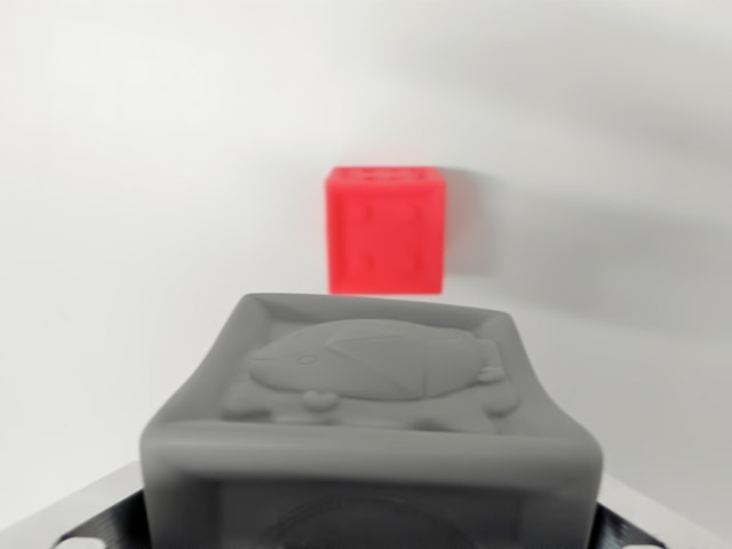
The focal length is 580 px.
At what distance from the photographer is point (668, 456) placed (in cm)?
34.8

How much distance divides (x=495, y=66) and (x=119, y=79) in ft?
0.618

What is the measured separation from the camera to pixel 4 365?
1.098 feet

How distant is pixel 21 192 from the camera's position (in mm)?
308

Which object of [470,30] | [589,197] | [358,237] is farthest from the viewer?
[589,197]

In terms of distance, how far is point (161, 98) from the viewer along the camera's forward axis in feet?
0.968

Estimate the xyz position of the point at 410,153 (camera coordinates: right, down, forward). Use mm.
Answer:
(18, -64, 301)

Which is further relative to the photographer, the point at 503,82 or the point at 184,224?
the point at 184,224

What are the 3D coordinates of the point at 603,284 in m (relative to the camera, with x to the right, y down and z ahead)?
(0.125, 0.004, 0.319)

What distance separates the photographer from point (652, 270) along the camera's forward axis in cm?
31.7

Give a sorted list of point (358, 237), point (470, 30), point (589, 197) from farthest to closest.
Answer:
point (589, 197) > point (470, 30) > point (358, 237)

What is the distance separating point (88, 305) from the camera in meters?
0.325

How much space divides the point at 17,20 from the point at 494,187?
0.252 metres

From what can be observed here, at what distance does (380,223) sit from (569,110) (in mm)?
119

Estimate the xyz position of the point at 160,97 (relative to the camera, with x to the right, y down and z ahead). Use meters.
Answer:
(-0.109, -0.090, 0.295)

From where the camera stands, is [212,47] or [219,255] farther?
[219,255]

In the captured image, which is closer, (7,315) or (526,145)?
(526,145)

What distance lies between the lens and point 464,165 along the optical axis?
0.303 meters

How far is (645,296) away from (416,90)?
0.551ft

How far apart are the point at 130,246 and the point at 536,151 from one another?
222mm

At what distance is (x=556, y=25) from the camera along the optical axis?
285mm

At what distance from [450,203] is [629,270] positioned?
0.106 meters

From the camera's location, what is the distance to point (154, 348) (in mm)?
331
